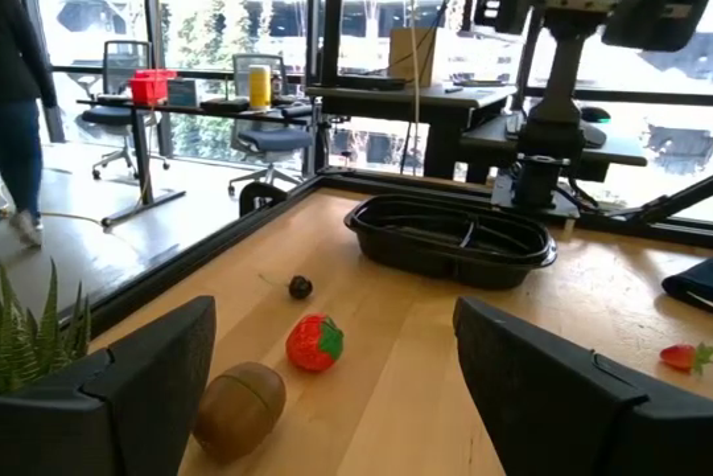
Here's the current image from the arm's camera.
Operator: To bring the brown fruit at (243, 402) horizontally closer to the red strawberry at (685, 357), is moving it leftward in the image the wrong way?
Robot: yes
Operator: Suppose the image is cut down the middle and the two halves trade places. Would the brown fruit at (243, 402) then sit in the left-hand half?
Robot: no
